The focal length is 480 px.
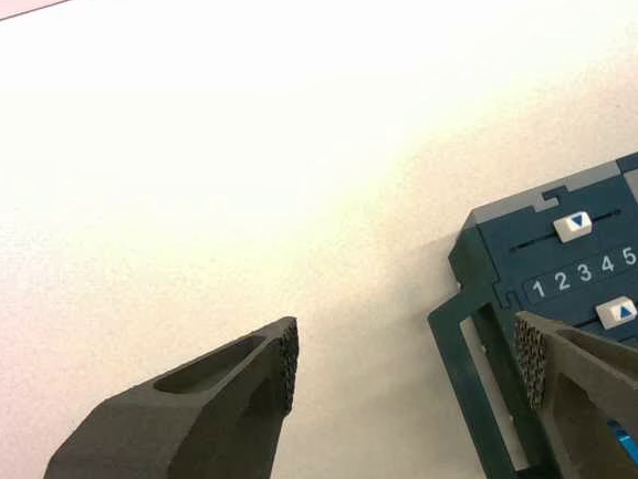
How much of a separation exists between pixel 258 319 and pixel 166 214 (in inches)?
4.69

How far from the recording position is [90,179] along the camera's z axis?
0.433m

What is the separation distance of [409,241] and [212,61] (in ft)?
0.797

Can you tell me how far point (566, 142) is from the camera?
1.254ft

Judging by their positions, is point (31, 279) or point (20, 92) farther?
point (20, 92)

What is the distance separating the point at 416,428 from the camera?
343 millimetres

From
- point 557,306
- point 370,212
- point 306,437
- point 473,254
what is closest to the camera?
point 557,306

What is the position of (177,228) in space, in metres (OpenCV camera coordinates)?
(-0.114, -0.009, 0.410)

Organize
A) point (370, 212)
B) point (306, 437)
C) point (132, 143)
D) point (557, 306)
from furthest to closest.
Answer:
1. point (132, 143)
2. point (370, 212)
3. point (306, 437)
4. point (557, 306)

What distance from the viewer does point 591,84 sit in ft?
1.289

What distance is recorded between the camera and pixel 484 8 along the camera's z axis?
0.428 m

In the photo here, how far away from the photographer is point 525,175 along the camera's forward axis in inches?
14.95

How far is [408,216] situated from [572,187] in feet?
0.435

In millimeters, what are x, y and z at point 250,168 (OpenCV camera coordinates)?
(-56, -60, 415)

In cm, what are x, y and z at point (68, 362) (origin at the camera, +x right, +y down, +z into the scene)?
(-19.3, 9.6, 39.3)

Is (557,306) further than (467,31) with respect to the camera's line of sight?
No

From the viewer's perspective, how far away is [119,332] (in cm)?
39.3

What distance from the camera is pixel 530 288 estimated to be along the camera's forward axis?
274 mm

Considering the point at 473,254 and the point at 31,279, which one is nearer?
the point at 473,254

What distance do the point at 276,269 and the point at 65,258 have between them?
17.5 cm

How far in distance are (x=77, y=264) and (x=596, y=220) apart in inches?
15.41

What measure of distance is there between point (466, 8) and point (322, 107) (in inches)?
6.47

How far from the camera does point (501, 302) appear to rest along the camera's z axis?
0.276 metres
